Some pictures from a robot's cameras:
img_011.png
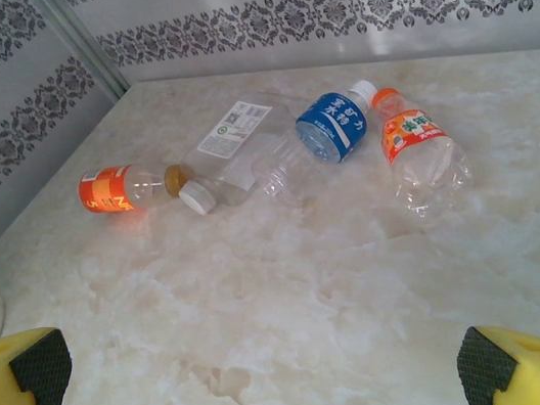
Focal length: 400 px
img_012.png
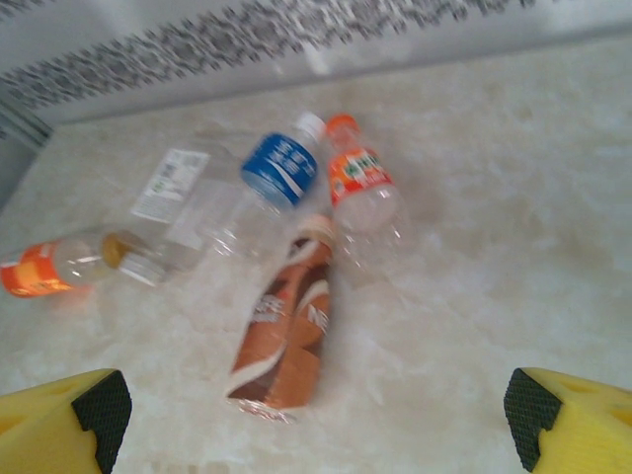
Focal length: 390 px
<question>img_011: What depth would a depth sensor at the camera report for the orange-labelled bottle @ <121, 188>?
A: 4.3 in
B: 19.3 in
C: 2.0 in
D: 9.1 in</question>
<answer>B</answer>
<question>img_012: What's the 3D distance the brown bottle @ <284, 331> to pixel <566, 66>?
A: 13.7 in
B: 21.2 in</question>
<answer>A</answer>
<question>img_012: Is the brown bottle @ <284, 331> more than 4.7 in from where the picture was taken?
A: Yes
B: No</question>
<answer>A</answer>
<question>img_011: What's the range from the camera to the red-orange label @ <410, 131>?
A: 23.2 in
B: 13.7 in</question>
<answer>B</answer>
